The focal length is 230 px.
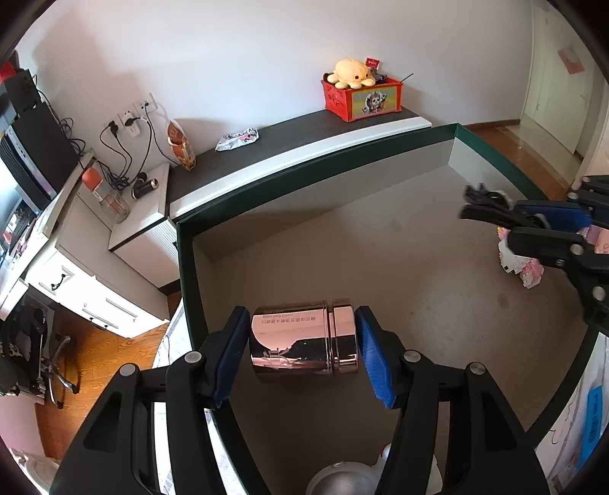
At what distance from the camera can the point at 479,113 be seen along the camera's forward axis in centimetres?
132.3

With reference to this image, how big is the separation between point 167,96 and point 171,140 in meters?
0.209

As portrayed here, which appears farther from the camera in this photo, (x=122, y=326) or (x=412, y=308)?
(x=122, y=326)

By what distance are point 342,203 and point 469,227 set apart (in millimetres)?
121

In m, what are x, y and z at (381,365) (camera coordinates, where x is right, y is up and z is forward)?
(0.030, -0.042, 0.074)

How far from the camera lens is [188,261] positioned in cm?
14.0

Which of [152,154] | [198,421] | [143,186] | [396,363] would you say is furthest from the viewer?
[152,154]

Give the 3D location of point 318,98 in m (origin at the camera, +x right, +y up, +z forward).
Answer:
(0.093, 0.736, 0.966)

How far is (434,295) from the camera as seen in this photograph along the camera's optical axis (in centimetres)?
14.6

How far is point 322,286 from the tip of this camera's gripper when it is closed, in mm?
41

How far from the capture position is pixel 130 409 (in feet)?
0.145

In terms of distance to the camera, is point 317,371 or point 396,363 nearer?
point 396,363

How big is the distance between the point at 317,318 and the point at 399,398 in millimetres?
53

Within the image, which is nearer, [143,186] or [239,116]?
[143,186]

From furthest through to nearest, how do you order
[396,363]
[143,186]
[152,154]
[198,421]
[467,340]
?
[152,154], [143,186], [467,340], [396,363], [198,421]

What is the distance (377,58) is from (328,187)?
1211mm

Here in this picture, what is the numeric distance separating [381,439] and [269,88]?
1133mm

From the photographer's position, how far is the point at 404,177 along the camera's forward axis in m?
0.207

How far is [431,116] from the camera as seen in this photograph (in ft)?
4.096

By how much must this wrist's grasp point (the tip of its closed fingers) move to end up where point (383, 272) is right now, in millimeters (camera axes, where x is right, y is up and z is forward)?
(61, 19, 33)

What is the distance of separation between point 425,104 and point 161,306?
192.9 centimetres

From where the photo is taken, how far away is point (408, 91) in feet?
3.449

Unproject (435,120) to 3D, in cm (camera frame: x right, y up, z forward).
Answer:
(97.8, 93.5, 128.1)

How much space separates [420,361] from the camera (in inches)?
2.78

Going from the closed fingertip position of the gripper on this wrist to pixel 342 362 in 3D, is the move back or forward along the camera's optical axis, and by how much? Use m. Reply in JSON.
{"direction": "back", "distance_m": 0.036}

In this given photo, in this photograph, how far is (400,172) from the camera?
0.199 m

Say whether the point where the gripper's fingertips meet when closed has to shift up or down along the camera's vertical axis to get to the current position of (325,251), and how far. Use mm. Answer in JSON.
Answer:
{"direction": "up", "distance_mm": 34}
